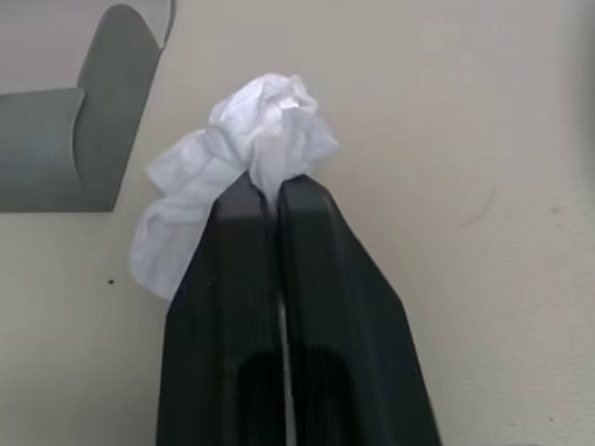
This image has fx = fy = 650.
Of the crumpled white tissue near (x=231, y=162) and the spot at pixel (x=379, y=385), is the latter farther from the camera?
no
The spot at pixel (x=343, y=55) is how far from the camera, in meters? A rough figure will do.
about 0.17 m
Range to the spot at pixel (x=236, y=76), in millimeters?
about 175 mm
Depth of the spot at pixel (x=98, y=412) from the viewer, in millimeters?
about 133 mm
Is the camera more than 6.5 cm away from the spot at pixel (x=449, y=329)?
yes
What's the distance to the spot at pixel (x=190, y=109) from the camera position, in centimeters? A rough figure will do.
about 17 cm
